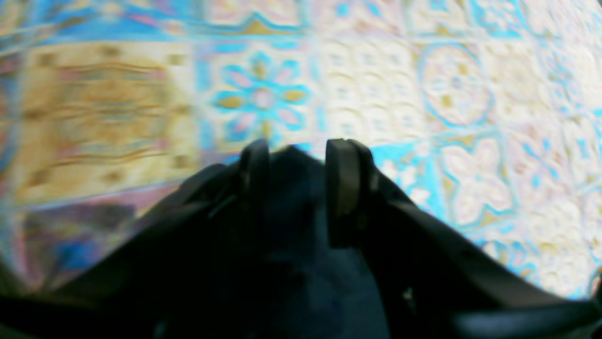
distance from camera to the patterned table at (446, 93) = 232 millimetres
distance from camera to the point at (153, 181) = 146 millimetres
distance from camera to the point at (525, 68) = 277 millimetres
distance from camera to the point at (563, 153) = 270 millimetres
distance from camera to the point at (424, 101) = 222 millimetres
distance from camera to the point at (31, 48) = 139 millimetres
